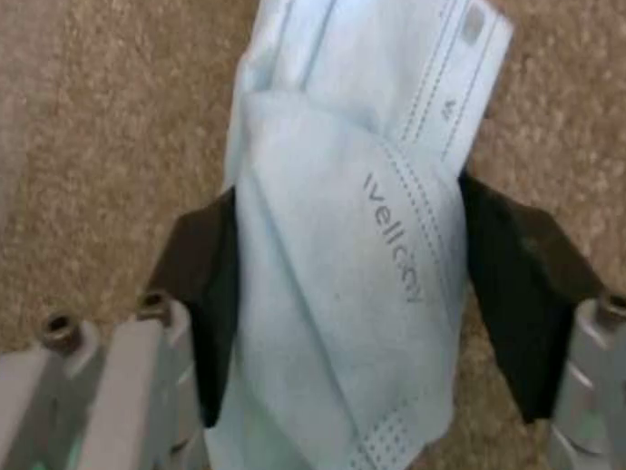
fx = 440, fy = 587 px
Question: If I'm looking through this camera, how far away is point (296, 13)? Tell me briefly.
Answer: 12.0 centimeters from the camera.

Question: Please determine whether point (310, 70) is closer to the camera than point (20, 102). Reply YES or NO.
Answer: YES.

Question: How far off is point (318, 44) from whoever took this picture? Tell me briefly.
Answer: 12.3 centimeters or so.

Question: How much is the distance from point (310, 70) to point (357, 94)? Tell me briefly.
Answer: Around 1.4 centimeters, point to point.

Question: For this image, determine the depth of point (357, 94). Answer in a sentence.
Answer: I'd say 12.2 centimeters.

Question: So how far is point (318, 44) from point (296, 13)? Tell me briefly.
Answer: About 0.9 centimeters.

